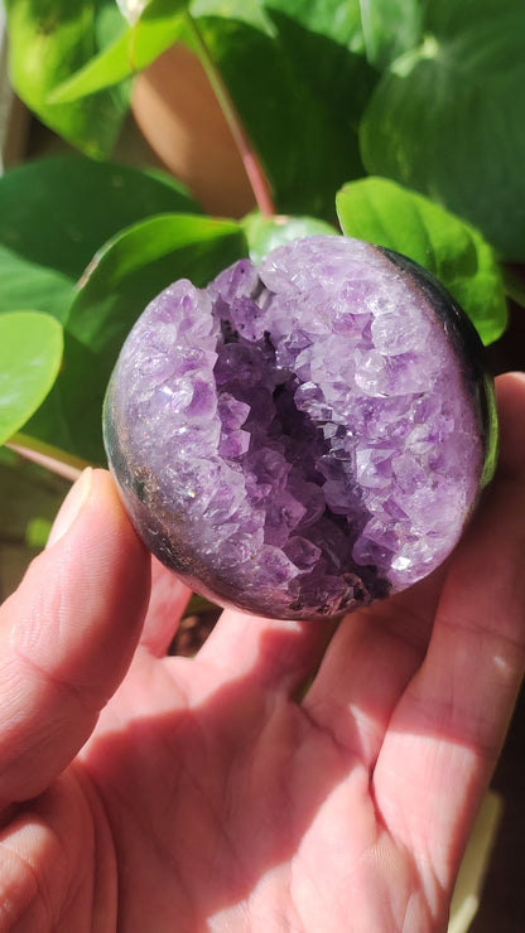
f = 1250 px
Operator: How far away from the viewer does the green leaf @ (119, 313) sit?
A) 18.6 centimetres
B) 29.4 centimetres
C) 11.8 centimetres
Robot: B) 29.4 centimetres
Operator: Does the sunlit leaf @ (429, 245) sit beyond the 21 centimetres mark from the camera?
A) Yes
B) No
Robot: A) Yes
Operator: Give the 3D distance separating the sunlit leaf @ (429, 245) and the green leaf @ (119, 313).
A) 12.5 centimetres
B) 4.5 centimetres
C) 20.9 centimetres
D) 7.5 centimetres
Robot: D) 7.5 centimetres
Operator: Is the gap between the camera and point (492, 83) smaller than 10 centimetres?
A) Yes
B) No
Robot: B) No
